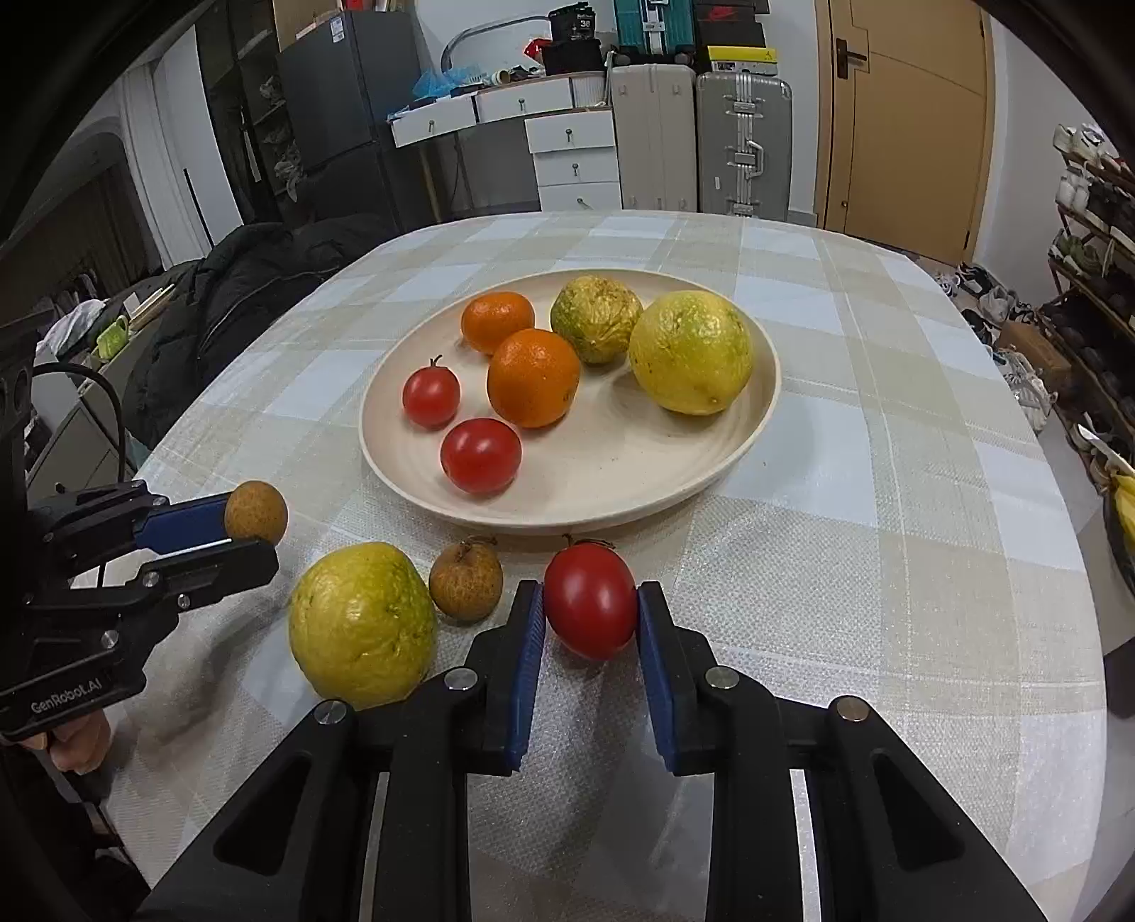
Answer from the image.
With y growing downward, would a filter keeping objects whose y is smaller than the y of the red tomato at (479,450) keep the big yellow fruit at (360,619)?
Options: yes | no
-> no
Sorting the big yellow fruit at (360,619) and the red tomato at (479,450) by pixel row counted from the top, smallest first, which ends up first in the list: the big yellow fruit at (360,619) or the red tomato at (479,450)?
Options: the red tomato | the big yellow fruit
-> the red tomato
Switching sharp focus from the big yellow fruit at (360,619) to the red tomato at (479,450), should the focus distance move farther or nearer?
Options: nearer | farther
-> farther
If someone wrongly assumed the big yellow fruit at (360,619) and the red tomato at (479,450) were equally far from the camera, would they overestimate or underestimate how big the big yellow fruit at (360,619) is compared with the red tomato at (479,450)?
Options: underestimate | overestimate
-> overestimate
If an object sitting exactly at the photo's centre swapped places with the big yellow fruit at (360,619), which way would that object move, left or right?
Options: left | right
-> left
